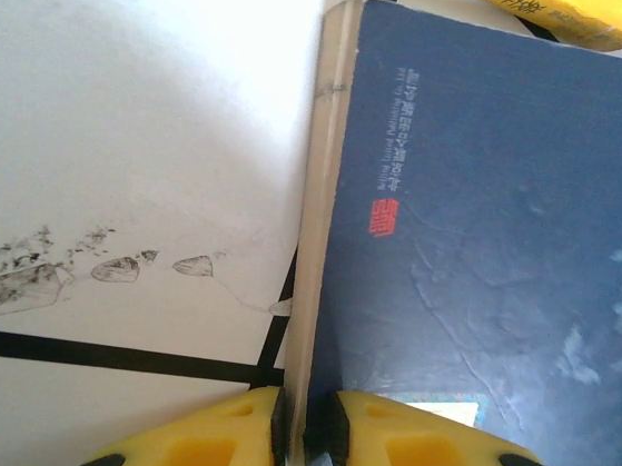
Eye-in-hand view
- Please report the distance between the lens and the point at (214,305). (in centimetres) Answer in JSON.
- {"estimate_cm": 8.1}
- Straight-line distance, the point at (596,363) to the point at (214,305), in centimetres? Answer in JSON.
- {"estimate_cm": 10.2}
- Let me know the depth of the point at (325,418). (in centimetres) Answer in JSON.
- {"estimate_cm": 8.8}
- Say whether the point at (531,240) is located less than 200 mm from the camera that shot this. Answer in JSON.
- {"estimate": true}
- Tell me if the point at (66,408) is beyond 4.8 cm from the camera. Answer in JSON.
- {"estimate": true}
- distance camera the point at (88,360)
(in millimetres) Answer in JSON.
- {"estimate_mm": 71}
